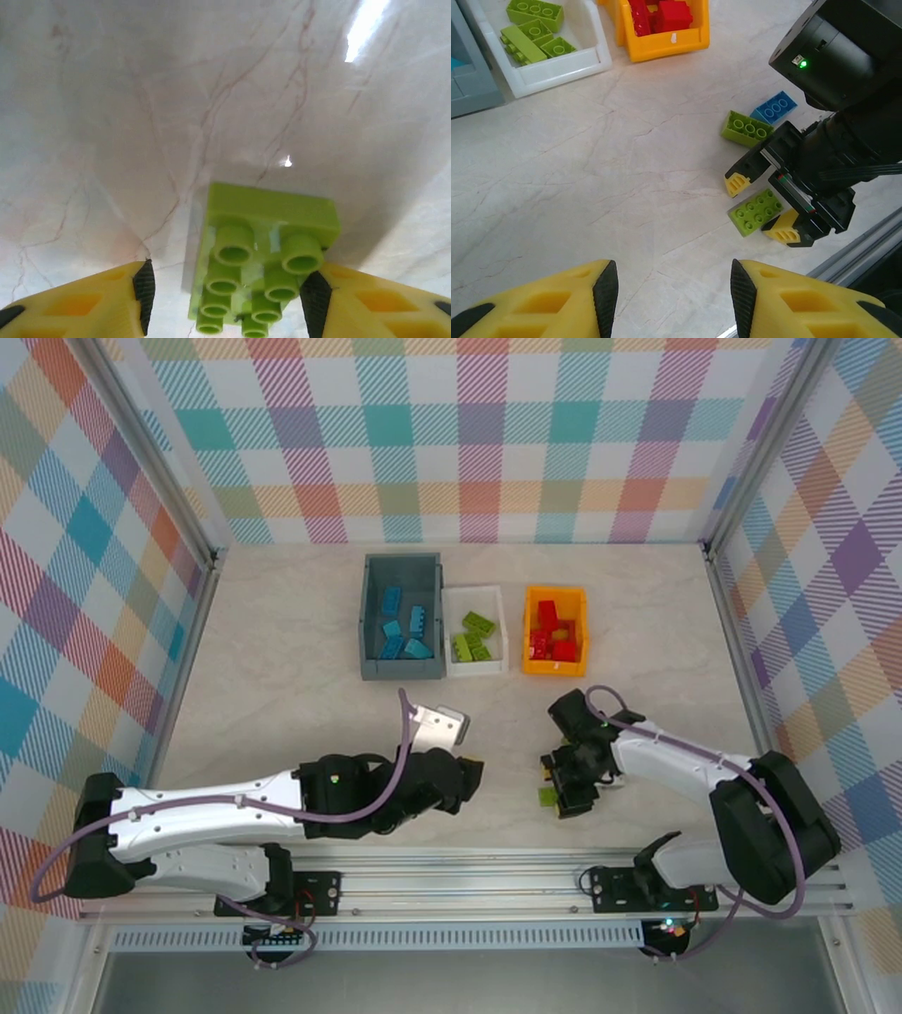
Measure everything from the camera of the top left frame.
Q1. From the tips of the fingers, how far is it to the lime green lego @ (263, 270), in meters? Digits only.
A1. 0.022

